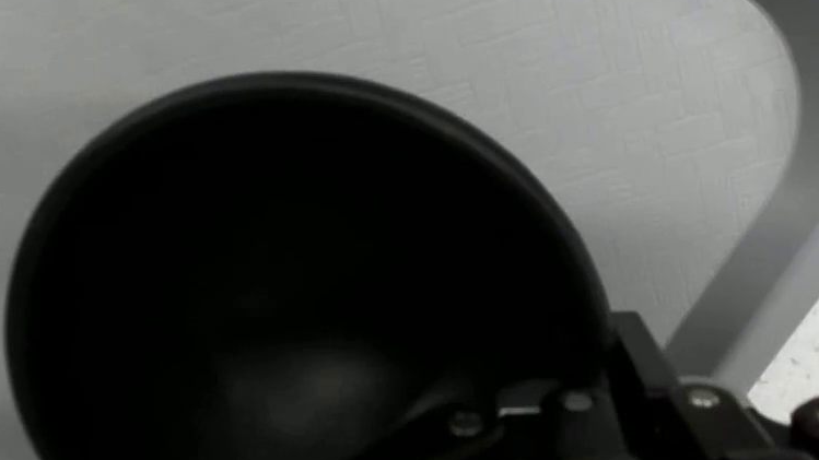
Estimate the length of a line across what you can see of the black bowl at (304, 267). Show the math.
Physical size: about 11.4 cm
Edges: (17, 397), (526, 171)
Size in the image = sqrt((526 - 17)^2 + (397 - 171)^2) = 557 px
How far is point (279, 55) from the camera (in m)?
0.198
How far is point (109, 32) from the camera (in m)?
0.197
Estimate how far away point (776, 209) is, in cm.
20.7
